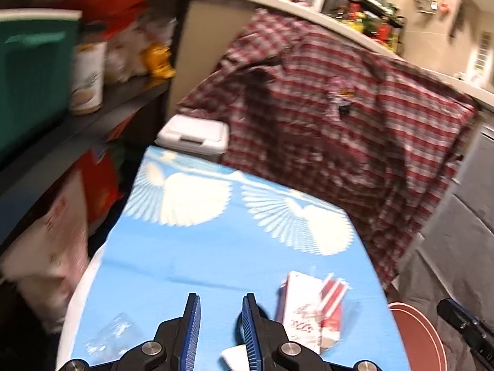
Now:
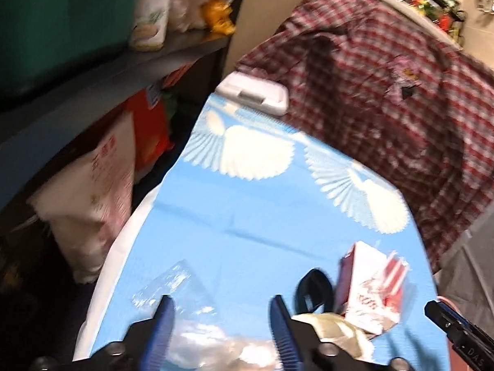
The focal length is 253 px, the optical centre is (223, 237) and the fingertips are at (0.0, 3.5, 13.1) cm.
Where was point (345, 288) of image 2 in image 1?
[281, 317]
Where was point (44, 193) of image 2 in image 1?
[8, 257]
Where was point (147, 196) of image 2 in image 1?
[96, 253]
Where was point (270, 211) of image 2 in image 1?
[207, 254]
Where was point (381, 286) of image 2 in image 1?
[317, 309]
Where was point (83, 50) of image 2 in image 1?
[27, 127]
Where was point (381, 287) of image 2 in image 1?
[317, 311]
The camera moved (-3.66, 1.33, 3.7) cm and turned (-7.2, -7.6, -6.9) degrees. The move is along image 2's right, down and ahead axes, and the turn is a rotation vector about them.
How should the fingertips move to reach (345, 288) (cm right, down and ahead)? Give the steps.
In image 1: (281, 317)
Lens distortion: too large to triangulate
Depth ~ 25.3 cm
Right of the camera ~ 13.6 cm
Down from the camera ~ 5.7 cm
From the fingertips = (right, down, depth) - fingertips = (13.6, 5.7, 25.3) - (0.0, 3.5, 13.1) = (13.6, 2.2, 12.2) cm
If I closed now, would that point be between the fingertips? no
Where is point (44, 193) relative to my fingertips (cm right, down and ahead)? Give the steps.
In image 1: (8, 257)
Lens distortion: too large to triangulate
Depth ~ 24.2 cm
Right of the camera ~ -21.2 cm
Down from the camera ~ -5.2 cm
From the fingertips = (right, down, depth) - fingertips = (-21.2, -5.2, 24.2) - (0.0, 3.5, 13.1) = (-21.2, -8.7, 11.1) cm
If I closed now, would that point be between the fingertips? no
